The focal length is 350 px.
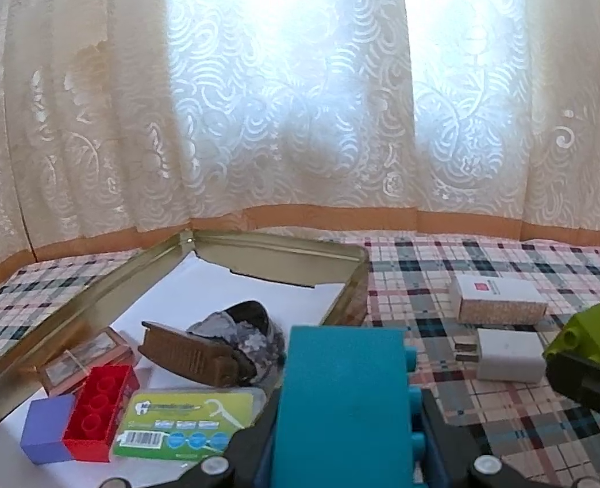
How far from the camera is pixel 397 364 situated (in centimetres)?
9.9

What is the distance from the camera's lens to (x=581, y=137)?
33.3cm

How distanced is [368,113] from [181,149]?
21.5cm

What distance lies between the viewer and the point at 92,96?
1.223 feet

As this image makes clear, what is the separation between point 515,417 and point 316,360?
0.493ft

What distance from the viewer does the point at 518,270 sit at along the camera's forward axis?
33.4 cm

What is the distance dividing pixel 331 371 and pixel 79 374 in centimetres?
19.1

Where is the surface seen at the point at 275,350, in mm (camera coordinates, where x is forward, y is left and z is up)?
(205, 16, -63)

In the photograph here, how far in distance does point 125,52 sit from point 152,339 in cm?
33.1

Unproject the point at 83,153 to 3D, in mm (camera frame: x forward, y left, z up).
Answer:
(402, 294, 134)

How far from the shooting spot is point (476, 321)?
24.9 centimetres

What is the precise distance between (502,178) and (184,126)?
0.38m

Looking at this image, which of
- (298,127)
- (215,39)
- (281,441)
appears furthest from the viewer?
(298,127)

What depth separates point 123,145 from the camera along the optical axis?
389mm

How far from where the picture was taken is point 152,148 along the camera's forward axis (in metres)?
0.39

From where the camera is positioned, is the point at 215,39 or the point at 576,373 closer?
the point at 576,373

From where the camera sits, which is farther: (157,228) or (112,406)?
(157,228)

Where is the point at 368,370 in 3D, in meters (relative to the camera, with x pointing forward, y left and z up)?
(0.098, -0.020, -0.037)

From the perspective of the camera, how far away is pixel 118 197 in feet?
1.41

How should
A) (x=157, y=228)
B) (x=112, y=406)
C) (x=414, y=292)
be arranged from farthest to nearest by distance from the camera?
(x=157, y=228) > (x=414, y=292) > (x=112, y=406)

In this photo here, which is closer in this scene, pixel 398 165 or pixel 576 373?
pixel 576 373

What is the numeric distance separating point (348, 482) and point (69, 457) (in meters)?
0.17

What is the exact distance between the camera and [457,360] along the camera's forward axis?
0.21m
